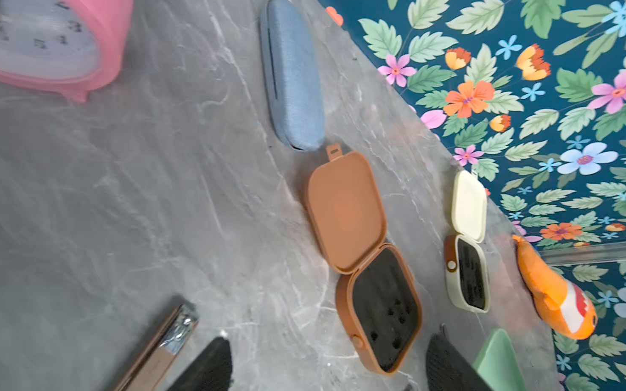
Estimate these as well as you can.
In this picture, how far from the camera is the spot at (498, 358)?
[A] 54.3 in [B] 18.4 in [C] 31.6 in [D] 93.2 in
[B]
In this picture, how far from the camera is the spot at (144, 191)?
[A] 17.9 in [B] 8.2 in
[B]
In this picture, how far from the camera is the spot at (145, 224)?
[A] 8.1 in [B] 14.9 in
[A]
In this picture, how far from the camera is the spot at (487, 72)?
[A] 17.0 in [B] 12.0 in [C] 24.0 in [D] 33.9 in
[A]
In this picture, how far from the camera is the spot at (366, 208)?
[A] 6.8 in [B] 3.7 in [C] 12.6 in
[C]
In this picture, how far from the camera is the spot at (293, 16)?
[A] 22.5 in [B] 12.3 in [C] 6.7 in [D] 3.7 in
[B]
